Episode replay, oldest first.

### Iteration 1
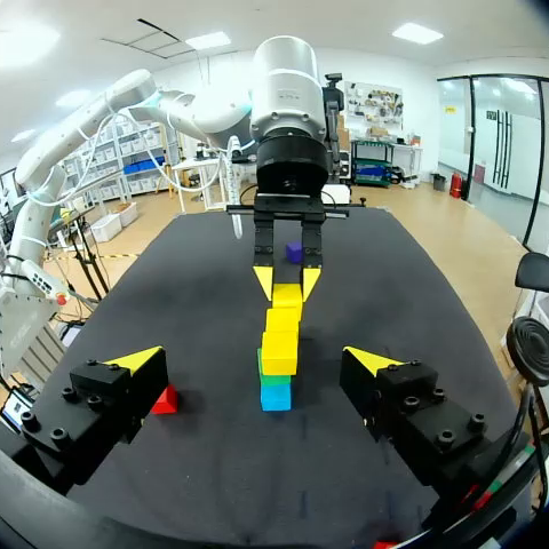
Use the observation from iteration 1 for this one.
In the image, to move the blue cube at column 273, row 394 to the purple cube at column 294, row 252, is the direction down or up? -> up
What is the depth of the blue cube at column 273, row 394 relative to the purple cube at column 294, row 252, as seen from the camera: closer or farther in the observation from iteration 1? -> closer

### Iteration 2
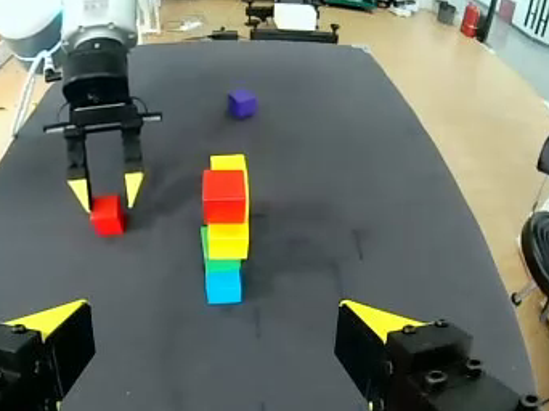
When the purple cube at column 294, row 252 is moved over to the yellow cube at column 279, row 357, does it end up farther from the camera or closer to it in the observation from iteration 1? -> closer
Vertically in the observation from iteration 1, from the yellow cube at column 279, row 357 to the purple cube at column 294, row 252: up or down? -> up
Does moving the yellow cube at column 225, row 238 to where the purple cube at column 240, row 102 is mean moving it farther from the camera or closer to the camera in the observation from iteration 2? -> farther
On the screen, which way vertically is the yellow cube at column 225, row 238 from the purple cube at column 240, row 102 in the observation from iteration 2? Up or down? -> down
